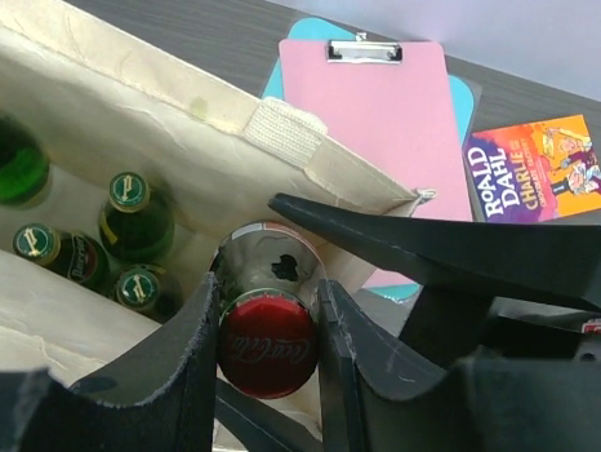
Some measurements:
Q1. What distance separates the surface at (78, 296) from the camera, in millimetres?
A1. 289 mm.

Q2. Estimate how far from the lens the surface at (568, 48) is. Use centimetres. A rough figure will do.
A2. 63 cm.

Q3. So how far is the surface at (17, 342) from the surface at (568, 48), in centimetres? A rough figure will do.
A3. 67 cm.

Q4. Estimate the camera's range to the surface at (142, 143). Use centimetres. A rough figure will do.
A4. 33 cm.

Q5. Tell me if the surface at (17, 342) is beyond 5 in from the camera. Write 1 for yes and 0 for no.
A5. 1

